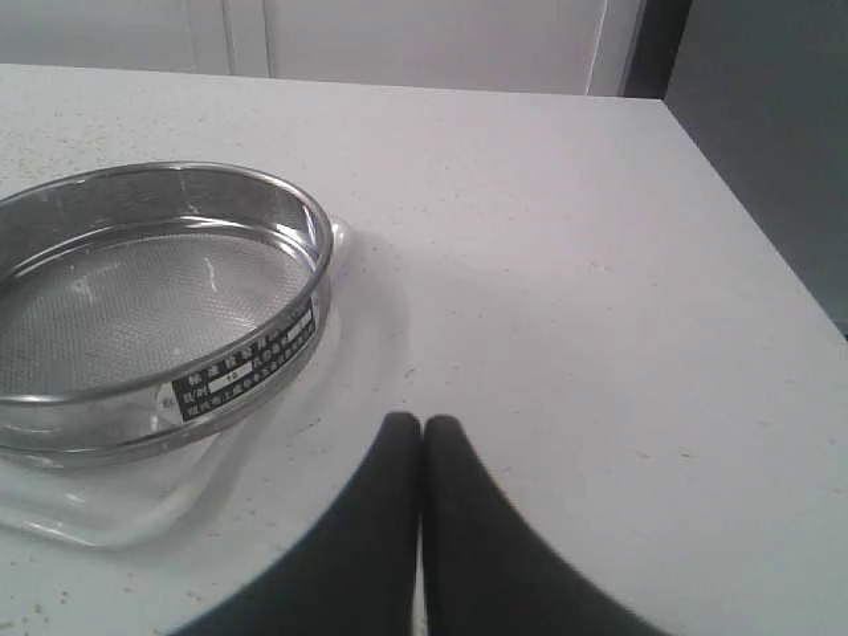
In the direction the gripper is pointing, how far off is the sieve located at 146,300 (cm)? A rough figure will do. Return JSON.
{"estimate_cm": 26}
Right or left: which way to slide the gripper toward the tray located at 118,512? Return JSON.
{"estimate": "left"}
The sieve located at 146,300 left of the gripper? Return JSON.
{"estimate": true}
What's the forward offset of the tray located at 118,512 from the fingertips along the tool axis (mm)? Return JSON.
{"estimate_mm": 128}
